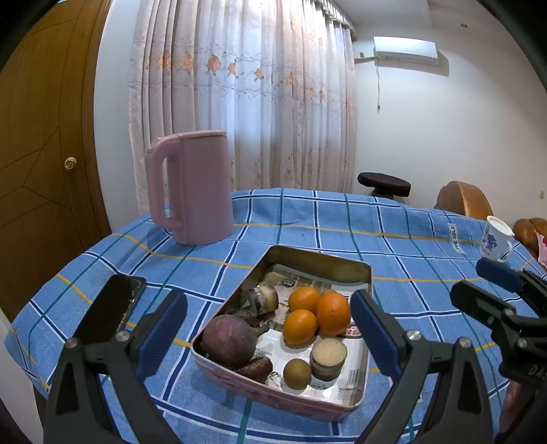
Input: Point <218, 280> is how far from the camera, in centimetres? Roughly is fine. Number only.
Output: 30
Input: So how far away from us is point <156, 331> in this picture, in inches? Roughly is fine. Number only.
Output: 3
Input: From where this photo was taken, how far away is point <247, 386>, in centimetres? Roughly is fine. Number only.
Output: 13
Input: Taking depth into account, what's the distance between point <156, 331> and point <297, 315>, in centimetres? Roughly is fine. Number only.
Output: 16
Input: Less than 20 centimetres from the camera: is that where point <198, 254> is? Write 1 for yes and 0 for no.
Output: 0
